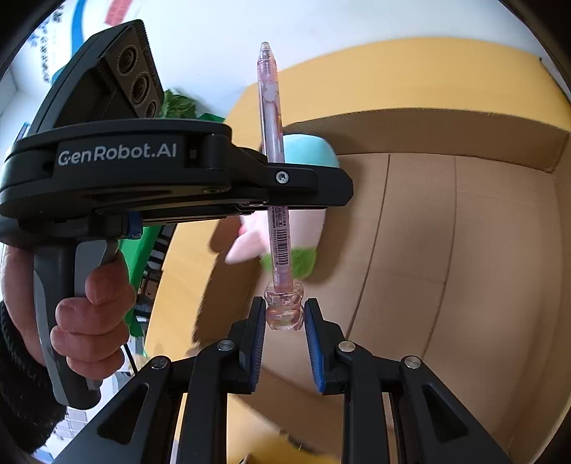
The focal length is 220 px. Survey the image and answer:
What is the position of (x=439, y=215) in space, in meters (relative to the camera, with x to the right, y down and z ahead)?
(0.204, -0.037, 0.233)

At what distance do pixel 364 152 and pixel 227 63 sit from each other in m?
0.751

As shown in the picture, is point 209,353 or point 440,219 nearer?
point 209,353

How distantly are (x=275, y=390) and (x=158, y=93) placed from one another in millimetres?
396

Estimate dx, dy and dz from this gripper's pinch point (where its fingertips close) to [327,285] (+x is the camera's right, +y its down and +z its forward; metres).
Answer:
(0.062, 0.021, 0.174)

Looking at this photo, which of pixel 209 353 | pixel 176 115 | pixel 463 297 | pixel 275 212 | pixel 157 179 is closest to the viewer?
pixel 157 179

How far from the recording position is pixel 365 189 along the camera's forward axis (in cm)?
31.3

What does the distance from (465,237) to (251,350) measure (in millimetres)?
274

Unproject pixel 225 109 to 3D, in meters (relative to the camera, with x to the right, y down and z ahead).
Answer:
(-0.288, -0.678, 0.930)

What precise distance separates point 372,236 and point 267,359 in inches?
9.69

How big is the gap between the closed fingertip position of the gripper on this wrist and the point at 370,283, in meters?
0.178

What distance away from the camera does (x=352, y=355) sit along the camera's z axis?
7.3cm

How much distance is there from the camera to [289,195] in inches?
3.91

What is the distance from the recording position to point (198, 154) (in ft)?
0.204

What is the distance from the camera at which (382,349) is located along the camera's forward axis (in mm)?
228

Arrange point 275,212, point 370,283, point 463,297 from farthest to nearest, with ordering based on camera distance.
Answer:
1. point 370,283
2. point 463,297
3. point 275,212

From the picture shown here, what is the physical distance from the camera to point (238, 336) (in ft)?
0.297

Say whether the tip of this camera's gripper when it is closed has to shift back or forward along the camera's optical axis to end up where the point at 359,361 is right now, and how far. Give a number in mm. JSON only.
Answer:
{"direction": "back", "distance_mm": 60}

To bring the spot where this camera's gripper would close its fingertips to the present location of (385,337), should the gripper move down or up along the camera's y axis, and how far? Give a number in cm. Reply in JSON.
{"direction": "down", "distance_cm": 7.6}

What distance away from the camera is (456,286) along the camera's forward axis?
0.197 metres

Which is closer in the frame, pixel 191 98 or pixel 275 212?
pixel 275 212

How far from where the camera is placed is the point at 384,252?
0.268 m

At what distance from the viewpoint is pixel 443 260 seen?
0.216 metres

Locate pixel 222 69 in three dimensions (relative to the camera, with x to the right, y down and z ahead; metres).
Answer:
(-0.253, -0.725, 0.676)

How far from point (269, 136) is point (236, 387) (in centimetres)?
11.4

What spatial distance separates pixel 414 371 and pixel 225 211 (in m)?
0.111
